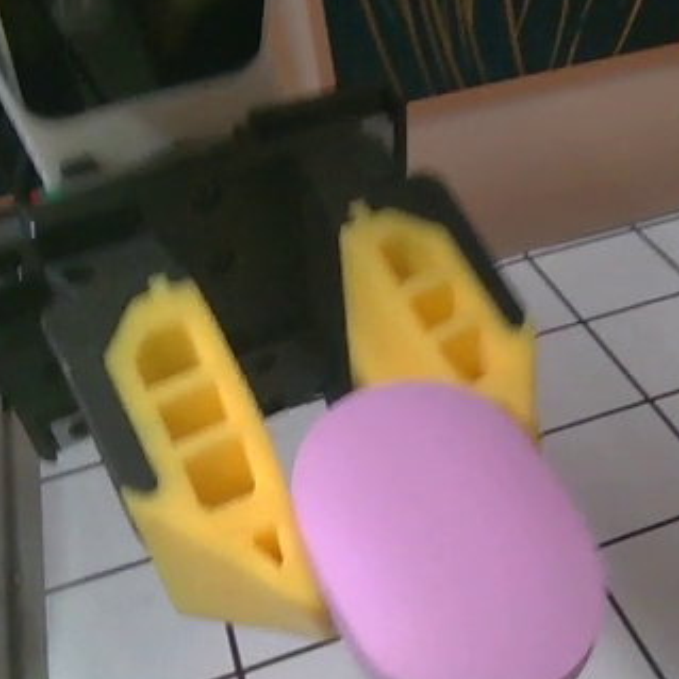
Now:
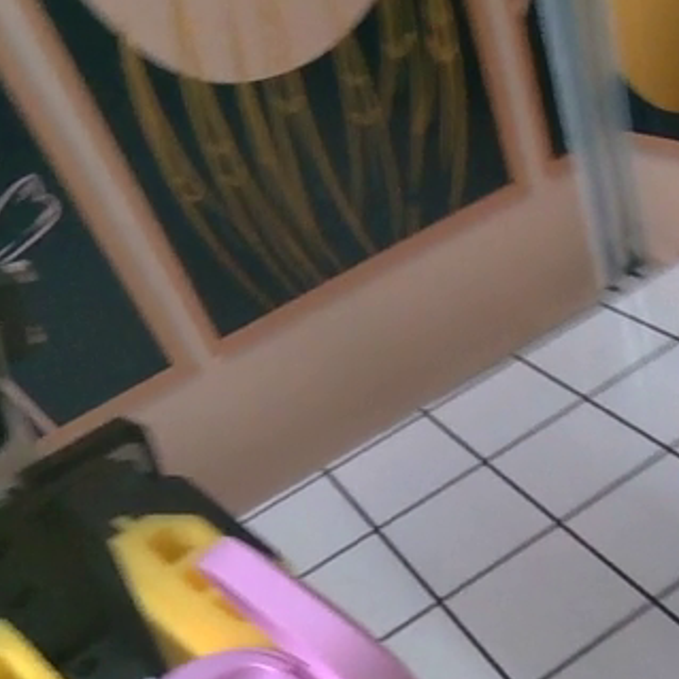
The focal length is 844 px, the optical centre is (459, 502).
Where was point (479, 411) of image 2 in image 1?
[585, 272]
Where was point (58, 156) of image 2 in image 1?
out of view
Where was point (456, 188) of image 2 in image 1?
[626, 30]
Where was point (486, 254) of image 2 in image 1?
[630, 111]
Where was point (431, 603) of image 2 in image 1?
hidden
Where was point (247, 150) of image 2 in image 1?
out of view
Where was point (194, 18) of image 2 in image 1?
out of view
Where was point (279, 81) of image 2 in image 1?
out of view
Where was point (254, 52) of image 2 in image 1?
out of view
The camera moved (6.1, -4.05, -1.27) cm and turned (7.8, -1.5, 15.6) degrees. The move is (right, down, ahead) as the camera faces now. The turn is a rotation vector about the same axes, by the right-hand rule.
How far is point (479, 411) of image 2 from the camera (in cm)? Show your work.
In image 1: (585, 272)
Lens distortion: small
With the camera's turn undone = (585, 272) rotated by (-7.8, 1.5, -15.6) degrees = (554, 362)
Parallax in x = 554 - 479 = 75 px
Pixels from centre = 554 - 459 = 95 px
Depth = (focal length * move right - pixels from centre * move ahead) / parallax = (844 * 6.1 - 95 * (-1.27)) / 75 = (5148.4 - (-120.65)) / 75 = 5269.05 / 75 = 70.3 cm
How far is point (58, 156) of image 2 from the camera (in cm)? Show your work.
In image 1: out of view, so can't triangulate
Depth ≈ 58.8 cm
